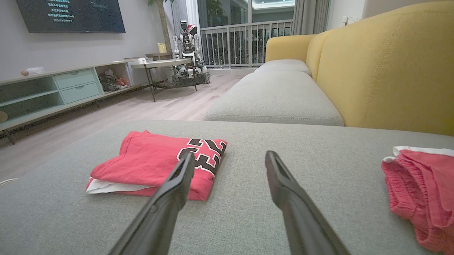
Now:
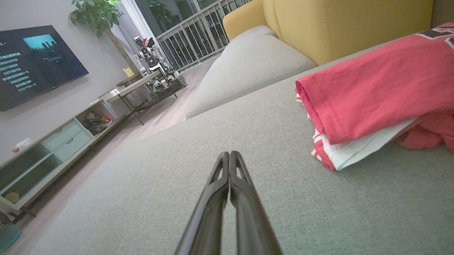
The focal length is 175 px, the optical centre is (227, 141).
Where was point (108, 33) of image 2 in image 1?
[158, 5]
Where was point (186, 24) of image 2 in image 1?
[232, 29]
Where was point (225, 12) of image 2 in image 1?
[272, 34]
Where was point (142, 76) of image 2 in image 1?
[172, 57]
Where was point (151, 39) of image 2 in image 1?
[195, 27]
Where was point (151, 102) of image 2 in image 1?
[170, 85]
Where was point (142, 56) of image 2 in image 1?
[181, 39]
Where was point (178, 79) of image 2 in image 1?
[204, 74]
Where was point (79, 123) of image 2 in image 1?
[96, 75]
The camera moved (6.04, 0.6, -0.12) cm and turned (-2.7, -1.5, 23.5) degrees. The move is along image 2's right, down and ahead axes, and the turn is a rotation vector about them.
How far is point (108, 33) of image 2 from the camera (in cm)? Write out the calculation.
Same point in image 1: (158, 5)
Lens distortion: small
With the camera's turn undone = (158, 5) rotated by (2.7, 1.5, -23.5) degrees = (110, 33)
Shift in x = 110 - 108 = 2 px, too small to triangulate
Depth ≈ 300.9 cm
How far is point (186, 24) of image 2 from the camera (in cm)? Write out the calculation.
Same point in image 1: (232, 29)
Lens distortion: small
With the camera's turn undone = (232, 29) rotated by (2.7, 1.5, -23.5) degrees = (189, 24)
Shift in x = 189 - 186 = 3 px, too small to triangulate
Depth ≈ 366.6 cm
